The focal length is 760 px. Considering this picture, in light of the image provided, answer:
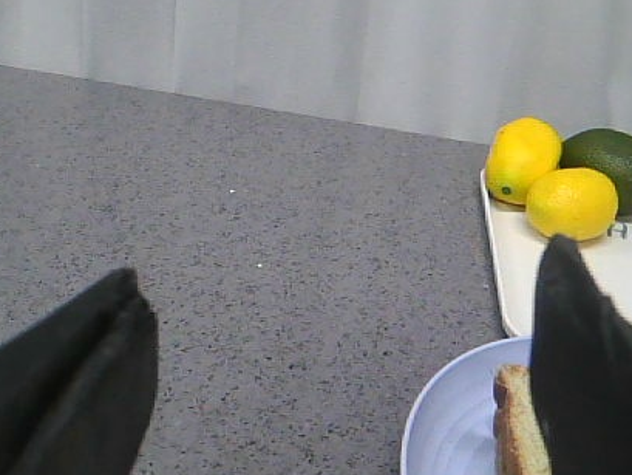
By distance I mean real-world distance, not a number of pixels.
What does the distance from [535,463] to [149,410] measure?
245mm

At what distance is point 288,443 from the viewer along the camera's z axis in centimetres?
38.7

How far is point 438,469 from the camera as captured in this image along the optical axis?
36.7 centimetres

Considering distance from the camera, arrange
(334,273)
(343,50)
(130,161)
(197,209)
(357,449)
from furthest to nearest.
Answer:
1. (343,50)
2. (130,161)
3. (197,209)
4. (334,273)
5. (357,449)

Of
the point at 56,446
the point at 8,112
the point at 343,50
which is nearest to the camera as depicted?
the point at 56,446

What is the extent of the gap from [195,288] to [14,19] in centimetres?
41.2

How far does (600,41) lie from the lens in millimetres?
691

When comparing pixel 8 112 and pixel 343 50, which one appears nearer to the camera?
pixel 8 112

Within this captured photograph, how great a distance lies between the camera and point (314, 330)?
0.463m

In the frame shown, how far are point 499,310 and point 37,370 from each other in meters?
0.447

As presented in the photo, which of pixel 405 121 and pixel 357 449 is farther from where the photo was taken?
pixel 405 121

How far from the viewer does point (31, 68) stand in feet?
2.506

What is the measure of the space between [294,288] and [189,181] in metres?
0.158

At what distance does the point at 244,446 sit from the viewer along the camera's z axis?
0.383 m

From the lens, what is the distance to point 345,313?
48.2 cm

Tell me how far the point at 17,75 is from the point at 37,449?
74.2 centimetres

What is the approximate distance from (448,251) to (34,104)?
398mm

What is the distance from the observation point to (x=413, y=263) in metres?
0.540

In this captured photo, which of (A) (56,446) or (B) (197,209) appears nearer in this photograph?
(A) (56,446)

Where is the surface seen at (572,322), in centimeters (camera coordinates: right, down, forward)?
(3.4, 1.1, 10.0)

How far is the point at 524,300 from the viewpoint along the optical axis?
1.681ft

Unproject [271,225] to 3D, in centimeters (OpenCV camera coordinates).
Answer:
(-3.3, -0.9, 56.3)

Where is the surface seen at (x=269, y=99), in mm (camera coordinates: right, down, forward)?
(-47, -138, 756)
